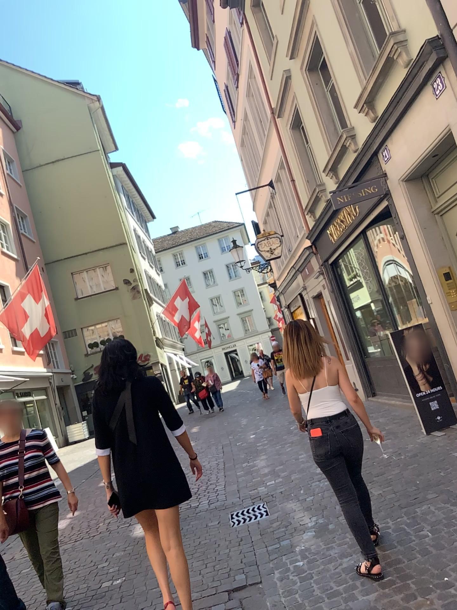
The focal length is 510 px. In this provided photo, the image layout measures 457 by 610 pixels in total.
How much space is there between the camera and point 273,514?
4.47m

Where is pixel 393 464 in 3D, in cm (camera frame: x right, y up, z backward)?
(156, -154, -488)

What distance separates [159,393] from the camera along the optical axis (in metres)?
3.10

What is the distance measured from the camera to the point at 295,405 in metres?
3.28

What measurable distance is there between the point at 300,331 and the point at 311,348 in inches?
5.1

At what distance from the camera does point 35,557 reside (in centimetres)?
374

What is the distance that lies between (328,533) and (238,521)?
1.04 metres

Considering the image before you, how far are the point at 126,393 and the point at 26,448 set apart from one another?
1.31 m

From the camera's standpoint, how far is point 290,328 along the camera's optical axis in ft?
10.6

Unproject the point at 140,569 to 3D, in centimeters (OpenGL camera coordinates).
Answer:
(-73, -217, -416)

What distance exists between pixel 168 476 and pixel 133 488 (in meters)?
0.21

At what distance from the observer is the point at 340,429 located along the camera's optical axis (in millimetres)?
3092

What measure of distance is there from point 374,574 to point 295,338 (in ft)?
4.63

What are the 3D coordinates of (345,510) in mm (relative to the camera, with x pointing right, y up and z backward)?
(696, -1241, -3066)

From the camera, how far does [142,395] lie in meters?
2.98

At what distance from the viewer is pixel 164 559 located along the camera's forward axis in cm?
301

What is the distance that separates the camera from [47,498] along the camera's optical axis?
12.1ft
